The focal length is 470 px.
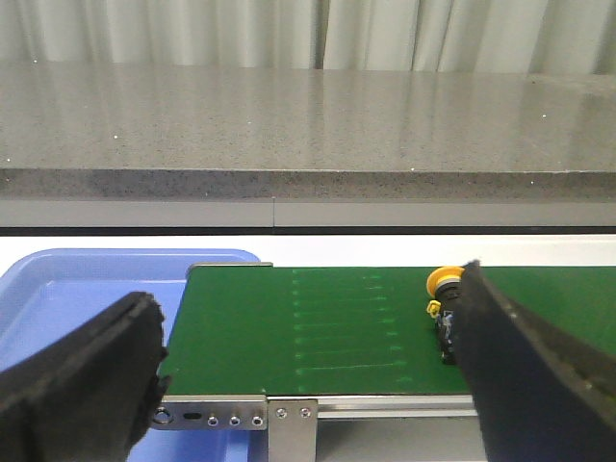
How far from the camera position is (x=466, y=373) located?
105 mm

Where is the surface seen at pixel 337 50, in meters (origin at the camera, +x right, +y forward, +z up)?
(0.067, 1.116, 0.375)

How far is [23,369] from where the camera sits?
72 millimetres

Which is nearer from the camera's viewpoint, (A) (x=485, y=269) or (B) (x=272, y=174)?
(A) (x=485, y=269)

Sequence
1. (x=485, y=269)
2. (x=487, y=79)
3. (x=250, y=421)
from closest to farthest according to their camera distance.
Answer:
(x=250, y=421)
(x=485, y=269)
(x=487, y=79)

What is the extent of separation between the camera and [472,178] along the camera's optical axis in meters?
0.595

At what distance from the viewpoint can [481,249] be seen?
60.8 cm

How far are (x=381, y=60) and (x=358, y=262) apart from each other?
699 mm

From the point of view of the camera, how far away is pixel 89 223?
0.618 m

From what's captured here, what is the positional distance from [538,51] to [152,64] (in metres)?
0.932

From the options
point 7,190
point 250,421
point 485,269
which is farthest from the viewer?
point 7,190

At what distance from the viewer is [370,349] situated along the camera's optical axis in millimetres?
352

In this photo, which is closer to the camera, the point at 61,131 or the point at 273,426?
the point at 273,426

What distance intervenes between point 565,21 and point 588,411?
4.279ft

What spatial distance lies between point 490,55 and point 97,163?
0.963 meters

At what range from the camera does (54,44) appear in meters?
1.085

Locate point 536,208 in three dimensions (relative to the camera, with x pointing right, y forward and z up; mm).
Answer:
(303, 632, 2)

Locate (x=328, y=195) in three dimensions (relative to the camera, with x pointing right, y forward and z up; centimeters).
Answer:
(2.6, 60.7, 1.8)

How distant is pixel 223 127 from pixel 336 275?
0.383m

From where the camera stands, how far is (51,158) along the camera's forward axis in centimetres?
59.8

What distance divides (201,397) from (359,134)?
0.489m

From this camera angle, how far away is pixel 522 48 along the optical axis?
1.131m

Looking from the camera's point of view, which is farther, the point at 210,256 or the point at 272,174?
the point at 272,174
